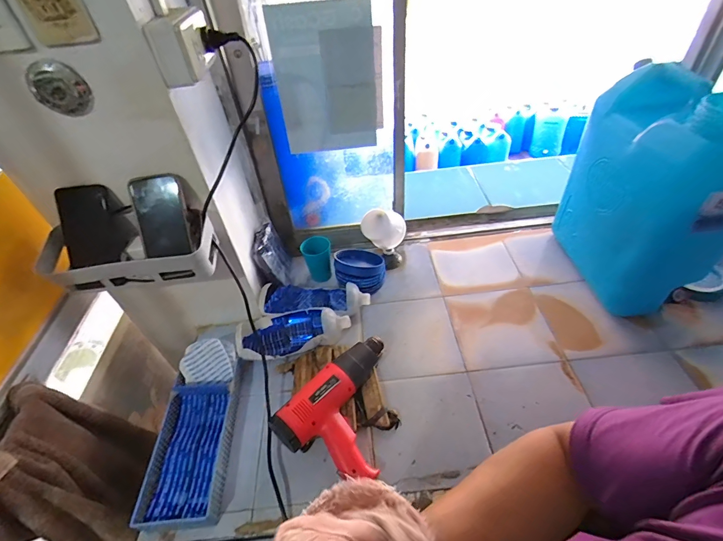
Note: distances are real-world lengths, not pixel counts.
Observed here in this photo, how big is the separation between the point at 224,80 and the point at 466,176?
0.773 metres

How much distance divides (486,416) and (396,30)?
73.9 cm

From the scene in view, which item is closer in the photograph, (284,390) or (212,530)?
(212,530)

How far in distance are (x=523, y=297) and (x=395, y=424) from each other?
416mm

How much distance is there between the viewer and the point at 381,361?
75.6 centimetres

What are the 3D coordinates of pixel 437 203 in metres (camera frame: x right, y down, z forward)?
(0.247, -0.218, 1.205)

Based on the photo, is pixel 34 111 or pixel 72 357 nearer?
pixel 34 111

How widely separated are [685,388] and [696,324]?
153 millimetres

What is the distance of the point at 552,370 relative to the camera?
721 mm

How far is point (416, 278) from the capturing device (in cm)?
94.4

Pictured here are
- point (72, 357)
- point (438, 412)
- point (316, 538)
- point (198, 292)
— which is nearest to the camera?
point (316, 538)

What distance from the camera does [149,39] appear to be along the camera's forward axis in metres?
0.479

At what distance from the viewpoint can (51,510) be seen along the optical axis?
1.857ft

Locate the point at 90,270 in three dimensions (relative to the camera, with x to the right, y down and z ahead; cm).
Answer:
(-43.3, 0.0, 59.2)

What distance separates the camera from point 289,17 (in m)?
0.677

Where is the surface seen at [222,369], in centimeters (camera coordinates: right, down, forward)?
(-27.9, 19.8, 74.2)

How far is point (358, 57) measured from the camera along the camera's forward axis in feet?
2.430

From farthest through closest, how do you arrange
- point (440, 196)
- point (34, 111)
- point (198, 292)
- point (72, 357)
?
point (72, 357), point (440, 196), point (198, 292), point (34, 111)

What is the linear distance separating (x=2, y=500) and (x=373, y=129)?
89.3 cm

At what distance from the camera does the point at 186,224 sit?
0.608m

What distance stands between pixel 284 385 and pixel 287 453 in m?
0.138

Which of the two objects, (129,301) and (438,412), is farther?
(129,301)

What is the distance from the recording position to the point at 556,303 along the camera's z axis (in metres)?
0.831
